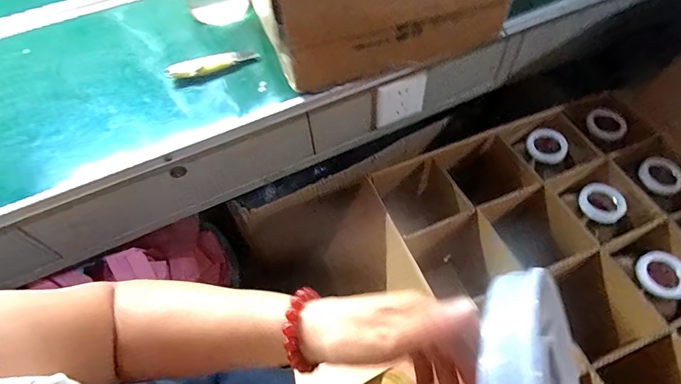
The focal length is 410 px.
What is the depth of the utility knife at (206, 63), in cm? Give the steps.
Edge pixels: (166, 75), (256, 53)
Actual size parallel to the image plane ≈ 12.2 cm
Apparent size = √((256 - 166)² + (75 - 53)²) = 93 px
Depth = focal length × actual size / apparent size = 410 × 12.2 / 93 = 53.8 cm
